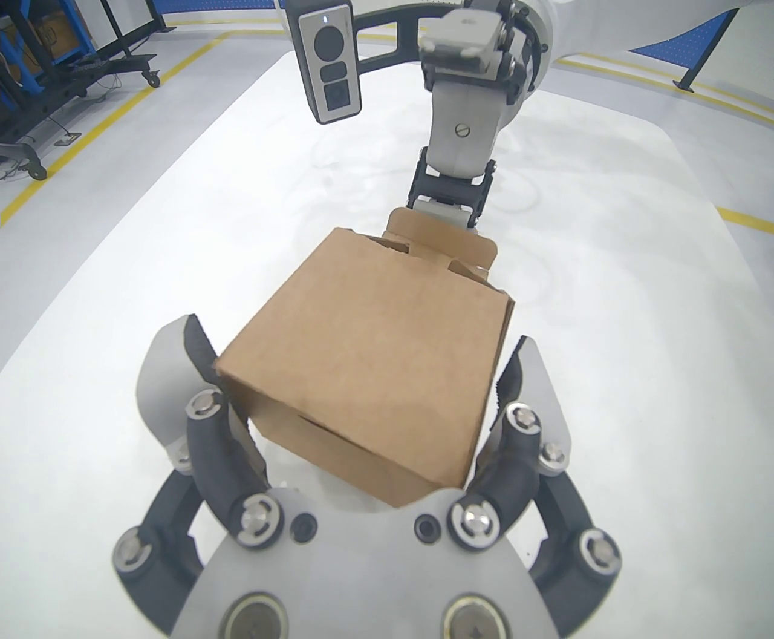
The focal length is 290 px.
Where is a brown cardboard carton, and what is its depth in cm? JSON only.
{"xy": [366, 365], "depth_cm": 9.5}
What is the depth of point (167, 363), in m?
0.088
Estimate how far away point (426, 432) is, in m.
0.086
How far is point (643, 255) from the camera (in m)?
0.248
